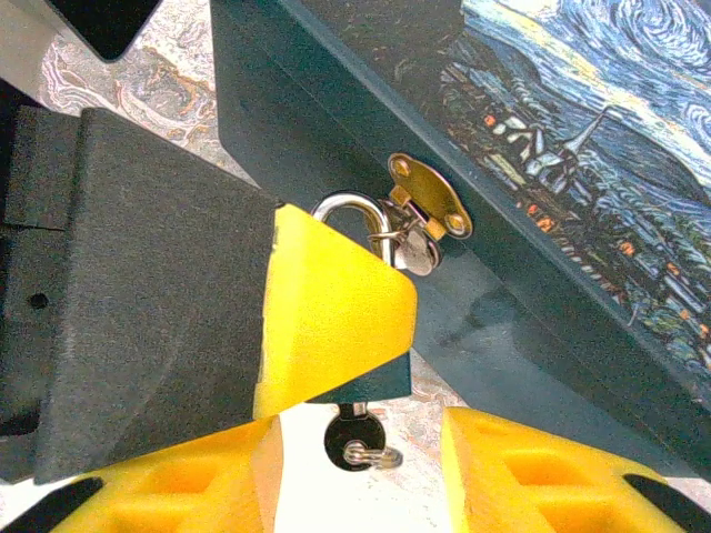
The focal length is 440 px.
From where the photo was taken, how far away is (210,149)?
0.697 ft

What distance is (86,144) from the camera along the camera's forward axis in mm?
65

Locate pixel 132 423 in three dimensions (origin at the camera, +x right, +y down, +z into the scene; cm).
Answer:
(-3.3, 2.3, 6.4)

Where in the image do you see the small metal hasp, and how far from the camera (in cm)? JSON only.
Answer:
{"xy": [429, 200], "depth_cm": 9.6}

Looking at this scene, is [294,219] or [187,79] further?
[187,79]

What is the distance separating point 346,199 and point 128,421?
61mm

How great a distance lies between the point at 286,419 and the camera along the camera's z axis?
192mm

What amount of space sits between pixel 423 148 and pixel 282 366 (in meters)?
0.050

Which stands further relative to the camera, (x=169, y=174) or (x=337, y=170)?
(x=337, y=170)

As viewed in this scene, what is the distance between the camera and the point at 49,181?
0.067m

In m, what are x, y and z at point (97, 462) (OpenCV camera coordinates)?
(-0.039, 0.030, 0.065)

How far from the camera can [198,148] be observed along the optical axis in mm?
213

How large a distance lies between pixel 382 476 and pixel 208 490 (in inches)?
5.54

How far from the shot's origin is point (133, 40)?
0.114 m

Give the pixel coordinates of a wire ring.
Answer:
(370, 455)

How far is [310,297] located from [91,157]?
39mm

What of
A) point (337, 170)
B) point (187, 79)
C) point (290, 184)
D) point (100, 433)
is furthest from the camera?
point (187, 79)

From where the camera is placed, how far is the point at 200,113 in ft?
0.706

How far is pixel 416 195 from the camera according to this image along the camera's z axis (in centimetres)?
9.8
